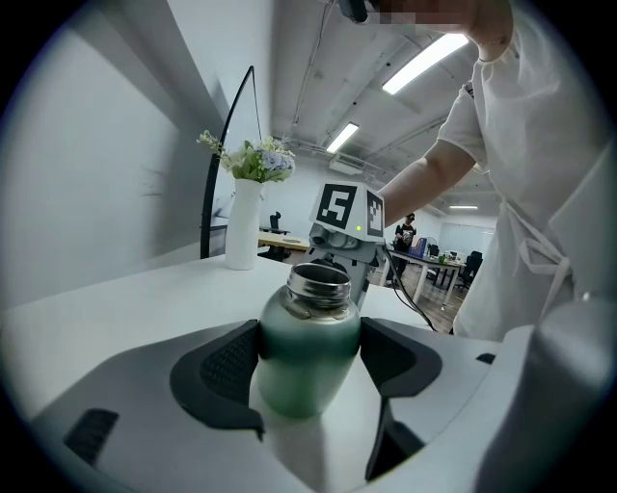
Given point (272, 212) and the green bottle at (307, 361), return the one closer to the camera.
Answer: the green bottle at (307, 361)
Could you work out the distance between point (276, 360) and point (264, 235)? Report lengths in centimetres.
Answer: 151 centimeters
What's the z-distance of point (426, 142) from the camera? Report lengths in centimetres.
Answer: 226 centimeters
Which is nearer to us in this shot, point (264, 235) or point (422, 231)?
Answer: point (264, 235)
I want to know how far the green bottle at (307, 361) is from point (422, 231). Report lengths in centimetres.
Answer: 578 centimeters
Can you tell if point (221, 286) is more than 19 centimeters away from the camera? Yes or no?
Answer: yes
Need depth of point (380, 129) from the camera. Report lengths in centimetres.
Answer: 253 centimeters
